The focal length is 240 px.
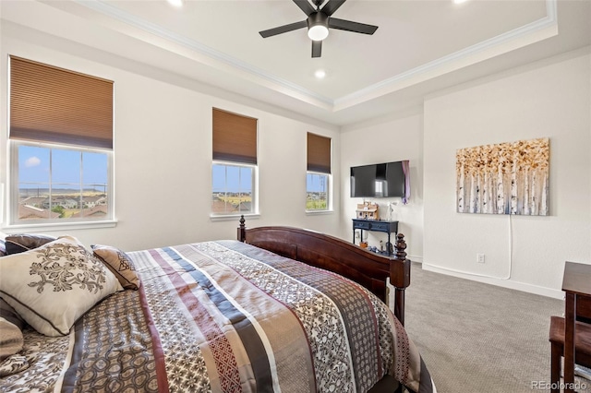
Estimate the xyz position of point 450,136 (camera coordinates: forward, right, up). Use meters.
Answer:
(3.81, 2.42, 0.93)

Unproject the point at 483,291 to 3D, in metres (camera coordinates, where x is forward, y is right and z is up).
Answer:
(3.13, 2.42, -1.22)

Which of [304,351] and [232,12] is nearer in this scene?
[304,351]

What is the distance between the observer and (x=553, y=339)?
130 centimetres

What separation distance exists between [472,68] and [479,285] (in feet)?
9.58

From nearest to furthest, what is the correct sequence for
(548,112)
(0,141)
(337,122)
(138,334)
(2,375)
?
(2,375), (138,334), (0,141), (548,112), (337,122)

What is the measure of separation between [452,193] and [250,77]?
3540mm

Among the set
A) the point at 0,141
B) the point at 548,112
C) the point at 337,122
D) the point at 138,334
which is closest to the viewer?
the point at 138,334

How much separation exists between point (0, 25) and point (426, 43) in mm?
4436

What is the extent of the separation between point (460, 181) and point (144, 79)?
4.61 metres

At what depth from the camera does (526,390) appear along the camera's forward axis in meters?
1.52

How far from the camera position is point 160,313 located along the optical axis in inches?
41.8

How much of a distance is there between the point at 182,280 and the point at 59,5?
274 centimetres

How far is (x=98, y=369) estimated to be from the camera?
0.71 meters

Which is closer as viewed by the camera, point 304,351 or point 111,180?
point 304,351

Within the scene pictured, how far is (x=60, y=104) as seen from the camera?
255cm

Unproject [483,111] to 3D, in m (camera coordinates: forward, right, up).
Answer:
(3.48, 2.69, 1.22)

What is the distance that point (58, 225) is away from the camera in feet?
8.40

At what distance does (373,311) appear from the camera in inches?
48.8

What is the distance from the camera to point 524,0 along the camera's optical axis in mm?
2307

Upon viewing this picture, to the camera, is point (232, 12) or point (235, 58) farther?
point (235, 58)

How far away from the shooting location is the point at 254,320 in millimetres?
963

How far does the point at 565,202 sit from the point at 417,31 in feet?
8.77
